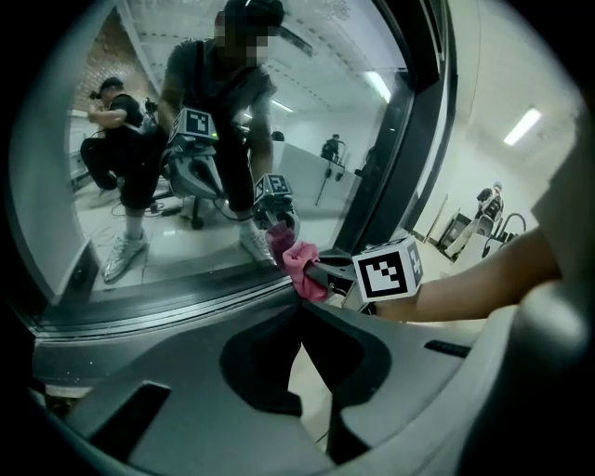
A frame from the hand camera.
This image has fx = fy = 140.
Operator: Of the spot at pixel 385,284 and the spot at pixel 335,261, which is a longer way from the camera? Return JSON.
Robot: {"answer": "spot at pixel 335,261"}
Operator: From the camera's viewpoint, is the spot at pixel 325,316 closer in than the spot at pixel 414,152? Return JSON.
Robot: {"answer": true}
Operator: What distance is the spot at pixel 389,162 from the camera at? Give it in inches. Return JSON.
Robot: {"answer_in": 15.4}
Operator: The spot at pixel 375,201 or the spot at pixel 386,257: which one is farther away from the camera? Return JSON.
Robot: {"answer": "spot at pixel 375,201"}
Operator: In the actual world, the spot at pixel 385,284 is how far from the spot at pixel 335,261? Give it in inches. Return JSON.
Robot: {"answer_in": 5.3}
